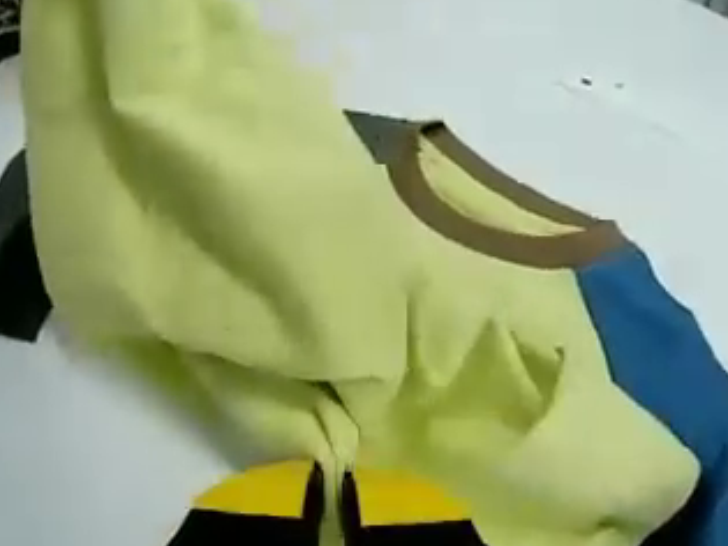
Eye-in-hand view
From where the picture was taken, the garment seen at (250, 244) is about 0.142m away.
Given the bench seen at (666, 105) and pixel (576, 188), the farther one from the lens is the bench seen at (666, 105).
Straight-line distance, the brown neckband seen at (481, 209) to the bench seen at (666, 105): 0.252m.
In the real scene, pixel (463, 49) and the garment seen at (250, 244) are separated by 0.332m, point to point.
The brown neckband seen at (481, 209) sits 0.248m from the camera.
Looking through the camera, pixel (139, 179) is about 0.144m away.
From pixel (384, 519) to pixel (576, 188) it is 0.237m.
The distance of pixel (54, 357) from pixel (139, 179) is about 0.105m.
